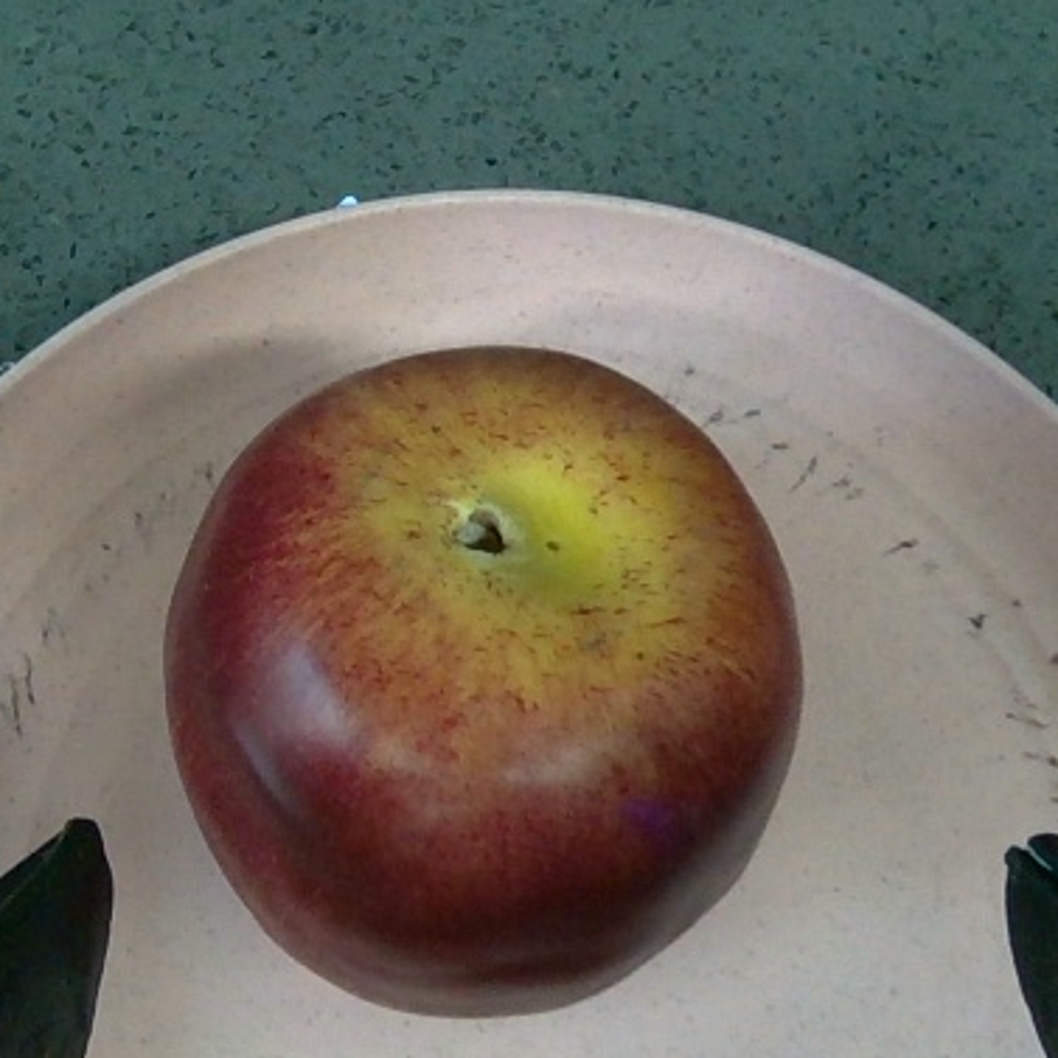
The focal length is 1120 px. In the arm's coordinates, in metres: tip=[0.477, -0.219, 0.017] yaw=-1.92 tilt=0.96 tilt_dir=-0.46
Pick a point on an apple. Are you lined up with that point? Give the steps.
Apple: pixel (486, 652)
Going straight down, the gripper lands at: (530, 884)
Error right in the picture: about -0.006 m
Error up in the picture: about 0.021 m
Picture right, in the arm's axes = (cos(yaw), sin(yaw)) = (cos(-1.92), sin(-1.92)) = (-0.342, -0.940)
Picture up, in the arm's axes = (-sin(yaw), cos(yaw)) = (0.940, -0.342)
Move = error right * picture right + error up * picture up = -0.006 * (-0.342, -0.940) + 0.021 * (0.940, -0.342) = (0.022, -0.002) m
Goal = tip + move = (0.477, -0.219) + (0.022, -0.002) = (0.499, -0.221) m
Distance to move = sqrt(0.022^2 + (-0.002)^2) = 0.022 m
Lined up (within 0.02 m)? 0.022 >= 0.02, so no
